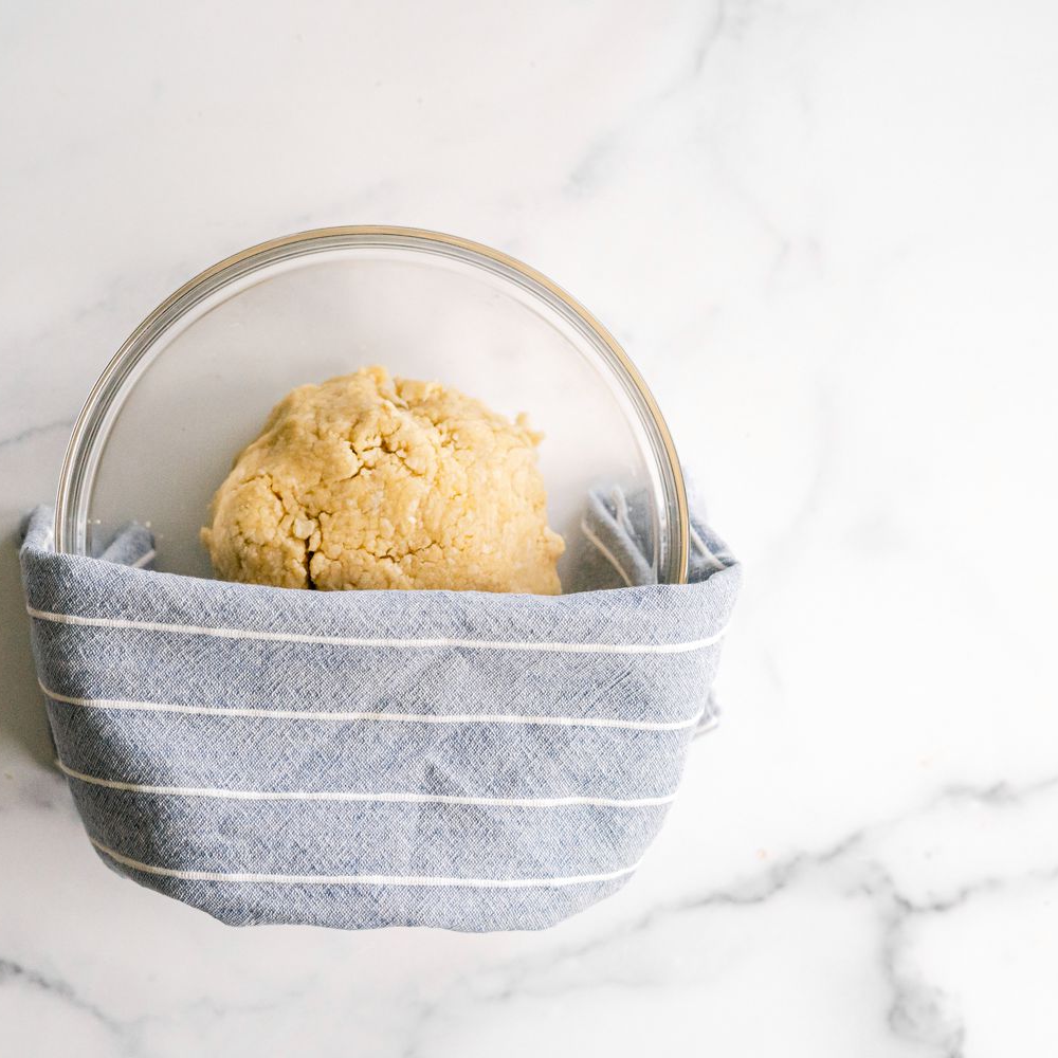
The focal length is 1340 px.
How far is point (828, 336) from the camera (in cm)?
55.9
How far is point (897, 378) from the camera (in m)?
0.564
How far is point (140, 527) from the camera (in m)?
0.498
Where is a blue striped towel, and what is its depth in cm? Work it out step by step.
Pixel: (376, 734)
Endpoints: (52, 728), (693, 734)
Size in the image = √((693 - 52)² + (734 - 728)²) = 641 px
True size ≈ 21.5 cm
Depth = focal length · true size / size in the image = 1340 · 21.5 / 641 = 44.9 cm
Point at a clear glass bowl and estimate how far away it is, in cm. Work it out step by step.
Pixel: (341, 332)
Endpoints: (93, 389), (641, 380)
Size in the image = √((641 - 93)² + (389 - 380)²) = 548 px
True size ≈ 20.5 cm
Depth = focal length · true size / size in the image = 1340 · 20.5 / 548 = 50.1 cm
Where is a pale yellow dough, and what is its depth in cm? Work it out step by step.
Pixel: (385, 495)
Endpoints: (217, 492), (541, 498)
Size in the image = √((541 - 217)² + (498 - 492)²) = 324 px
True size ≈ 11.2 cm
Depth = focal length · true size / size in the image = 1340 · 11.2 / 324 = 46.3 cm
